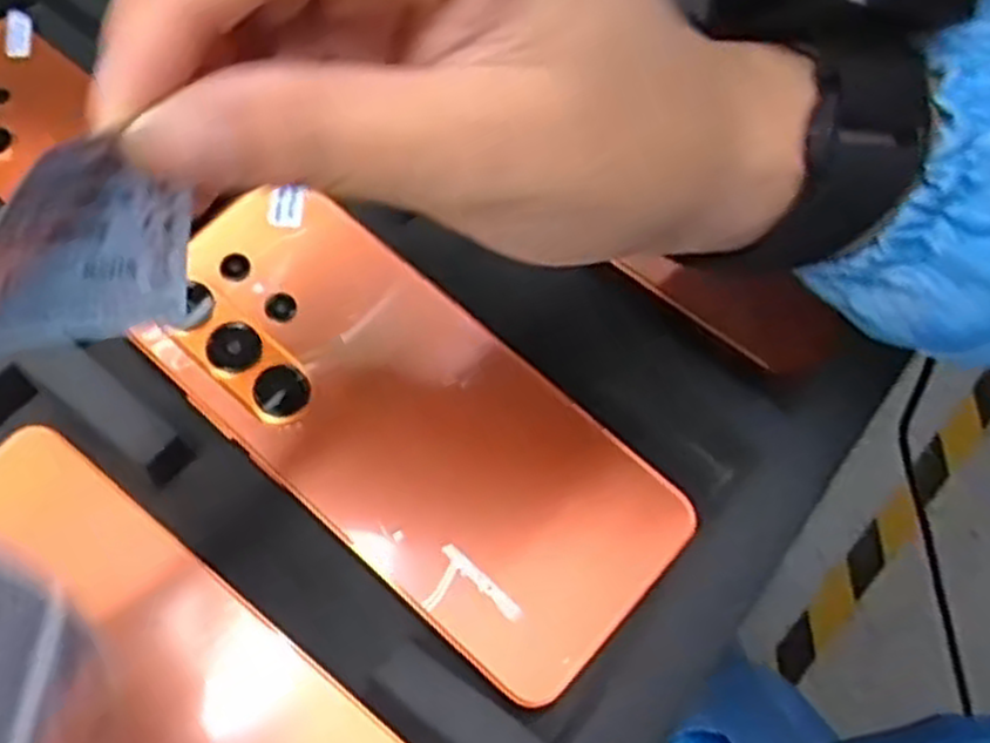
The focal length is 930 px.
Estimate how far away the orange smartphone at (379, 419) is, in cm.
27.1
